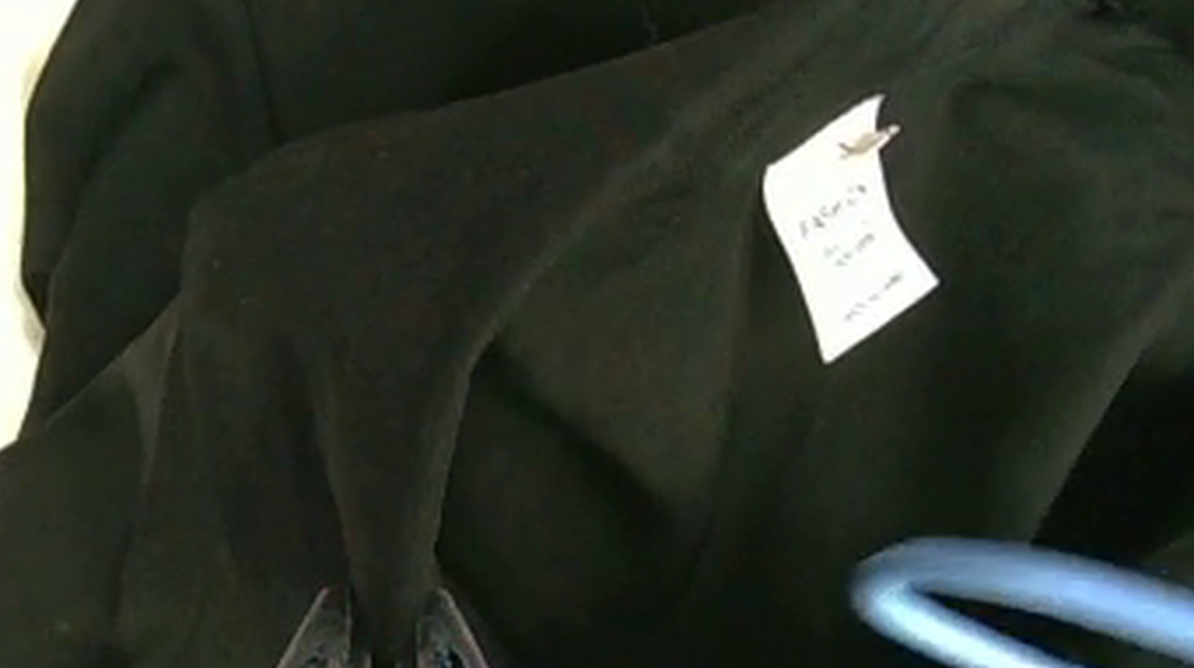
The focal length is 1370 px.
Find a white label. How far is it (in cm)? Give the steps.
Location: (849, 229)
Edges: (817, 133), (889, 319)
Apparent size = sqrt((889 - 817)^2 + (319 - 133)^2) = 199 px
Real size ≈ 3.4 cm
Depth = focal length * real size / apparent size = 1370 * 3.4 / 199 = 23.4 cm
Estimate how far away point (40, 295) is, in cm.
27.8
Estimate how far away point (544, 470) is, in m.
0.23
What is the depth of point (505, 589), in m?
0.23
